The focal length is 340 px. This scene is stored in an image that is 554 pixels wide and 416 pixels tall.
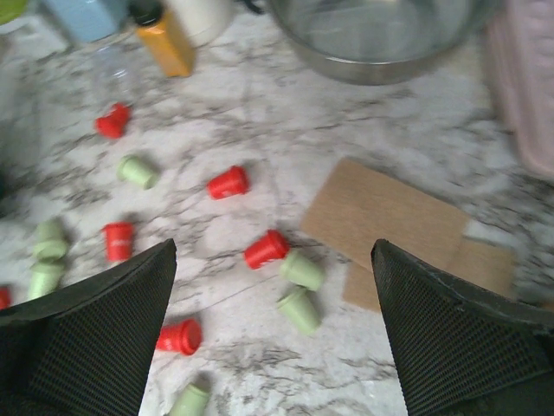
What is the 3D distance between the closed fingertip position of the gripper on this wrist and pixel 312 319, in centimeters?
20.9

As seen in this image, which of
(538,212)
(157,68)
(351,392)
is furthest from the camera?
(157,68)

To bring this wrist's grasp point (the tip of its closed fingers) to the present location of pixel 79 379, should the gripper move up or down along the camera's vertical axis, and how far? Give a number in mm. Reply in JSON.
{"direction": "down", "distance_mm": 20}

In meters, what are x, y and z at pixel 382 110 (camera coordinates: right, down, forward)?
(0.127, -0.122, 0.415)

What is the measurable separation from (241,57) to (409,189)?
29.5 cm

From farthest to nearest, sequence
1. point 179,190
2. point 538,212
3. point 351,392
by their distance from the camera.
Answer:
point 179,190, point 538,212, point 351,392

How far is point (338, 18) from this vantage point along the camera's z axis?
1.537ft

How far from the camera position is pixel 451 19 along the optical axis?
411mm

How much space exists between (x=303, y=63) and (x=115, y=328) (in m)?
0.436

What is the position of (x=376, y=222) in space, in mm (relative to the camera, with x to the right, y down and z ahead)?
(103, 13, 356)

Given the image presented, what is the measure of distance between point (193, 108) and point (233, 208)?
0.525 ft

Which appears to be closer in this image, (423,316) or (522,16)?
(423,316)

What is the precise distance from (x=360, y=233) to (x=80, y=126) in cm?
42.4

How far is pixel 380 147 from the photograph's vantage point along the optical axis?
0.401 meters

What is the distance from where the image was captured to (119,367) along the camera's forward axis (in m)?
0.096

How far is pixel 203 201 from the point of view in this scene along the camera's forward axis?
1.374 ft

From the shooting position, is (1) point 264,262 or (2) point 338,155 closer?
(1) point 264,262

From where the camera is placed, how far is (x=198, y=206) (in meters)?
0.418

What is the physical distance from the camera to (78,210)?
0.446 m

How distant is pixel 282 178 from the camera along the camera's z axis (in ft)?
1.346

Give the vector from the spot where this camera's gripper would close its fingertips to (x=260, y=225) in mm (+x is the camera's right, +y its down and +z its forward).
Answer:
(-15, 0, 248)

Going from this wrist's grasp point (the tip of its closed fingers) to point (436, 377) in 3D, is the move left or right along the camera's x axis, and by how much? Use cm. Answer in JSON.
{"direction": "right", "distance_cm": 4.8}

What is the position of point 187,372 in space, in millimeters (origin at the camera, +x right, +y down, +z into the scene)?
(-98, 173, 361)

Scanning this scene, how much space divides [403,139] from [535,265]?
0.188 m

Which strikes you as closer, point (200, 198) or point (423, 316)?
point (423, 316)

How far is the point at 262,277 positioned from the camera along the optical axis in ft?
1.239

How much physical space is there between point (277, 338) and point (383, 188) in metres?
0.195
